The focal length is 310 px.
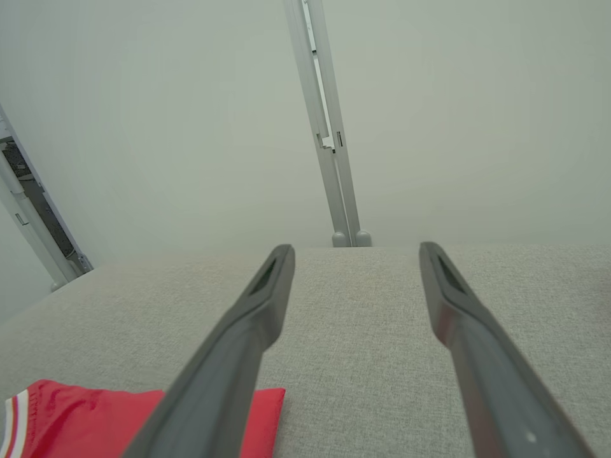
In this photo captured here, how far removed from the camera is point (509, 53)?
0.55 meters

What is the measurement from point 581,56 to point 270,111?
0.65 m

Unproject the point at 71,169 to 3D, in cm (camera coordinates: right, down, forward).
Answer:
(-75.0, -19.2, 109.1)

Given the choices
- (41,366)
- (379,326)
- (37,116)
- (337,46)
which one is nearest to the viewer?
(379,326)

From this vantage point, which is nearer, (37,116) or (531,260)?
(531,260)

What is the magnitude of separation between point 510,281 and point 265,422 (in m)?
0.29

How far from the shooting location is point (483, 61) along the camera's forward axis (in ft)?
1.86

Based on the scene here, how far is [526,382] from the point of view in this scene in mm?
57

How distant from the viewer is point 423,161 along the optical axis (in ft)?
2.27

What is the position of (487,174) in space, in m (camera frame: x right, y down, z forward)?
(0.404, -0.121, 0.651)

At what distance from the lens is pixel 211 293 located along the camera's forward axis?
456 mm

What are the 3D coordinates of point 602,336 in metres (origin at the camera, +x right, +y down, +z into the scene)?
(0.255, 0.093, 0.236)

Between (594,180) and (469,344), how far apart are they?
0.77m

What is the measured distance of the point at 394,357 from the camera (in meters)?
0.27

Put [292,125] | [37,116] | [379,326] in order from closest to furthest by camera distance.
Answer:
[379,326]
[292,125]
[37,116]

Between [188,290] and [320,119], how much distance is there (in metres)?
0.48

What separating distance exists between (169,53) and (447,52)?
0.66 meters

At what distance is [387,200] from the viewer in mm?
769

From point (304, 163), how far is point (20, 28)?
34.96 inches

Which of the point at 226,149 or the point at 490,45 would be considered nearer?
the point at 490,45

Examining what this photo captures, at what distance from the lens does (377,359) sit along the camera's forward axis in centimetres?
27.8

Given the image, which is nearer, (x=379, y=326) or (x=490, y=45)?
(x=379, y=326)

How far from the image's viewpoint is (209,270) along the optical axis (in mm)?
529
